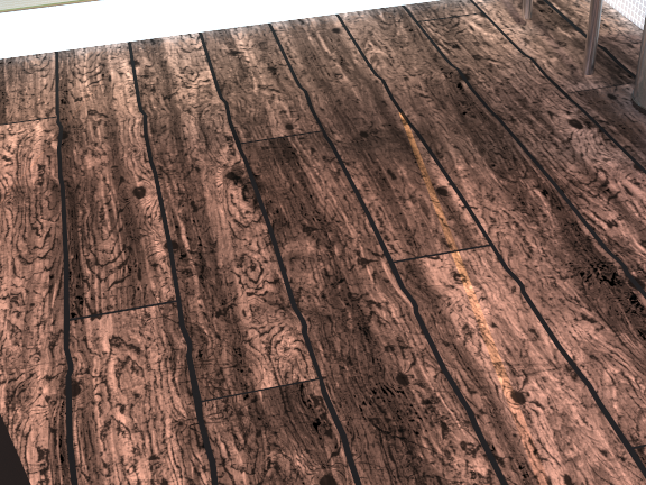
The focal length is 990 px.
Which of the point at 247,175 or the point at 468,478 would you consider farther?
the point at 247,175

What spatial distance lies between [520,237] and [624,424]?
54cm

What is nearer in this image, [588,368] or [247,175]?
[588,368]

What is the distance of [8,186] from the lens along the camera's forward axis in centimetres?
232

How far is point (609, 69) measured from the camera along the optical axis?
2657mm

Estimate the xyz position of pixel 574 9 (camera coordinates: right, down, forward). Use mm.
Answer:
(767, -708, 3015)

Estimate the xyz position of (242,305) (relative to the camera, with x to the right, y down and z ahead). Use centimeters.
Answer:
(-15, 12, 190)

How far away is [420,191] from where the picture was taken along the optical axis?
2196 mm

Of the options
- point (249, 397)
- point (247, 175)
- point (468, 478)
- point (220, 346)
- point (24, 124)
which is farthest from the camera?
point (24, 124)

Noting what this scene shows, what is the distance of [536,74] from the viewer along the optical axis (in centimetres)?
265

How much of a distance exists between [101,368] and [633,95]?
1.49m

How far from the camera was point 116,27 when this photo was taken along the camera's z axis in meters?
2.96

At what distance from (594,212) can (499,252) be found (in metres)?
0.25

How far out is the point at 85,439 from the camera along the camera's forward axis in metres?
1.63

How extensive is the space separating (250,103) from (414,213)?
687 mm

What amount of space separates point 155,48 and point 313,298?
1.33 metres

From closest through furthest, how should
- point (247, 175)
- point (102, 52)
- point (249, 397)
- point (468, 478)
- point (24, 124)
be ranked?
point (468, 478), point (249, 397), point (247, 175), point (24, 124), point (102, 52)

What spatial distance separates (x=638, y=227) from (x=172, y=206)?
100 centimetres

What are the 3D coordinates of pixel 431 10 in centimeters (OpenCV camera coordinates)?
(34, -72, 307)

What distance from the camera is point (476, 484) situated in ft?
4.94

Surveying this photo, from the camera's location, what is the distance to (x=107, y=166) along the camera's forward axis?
7.78 feet

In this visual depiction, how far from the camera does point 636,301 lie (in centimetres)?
183
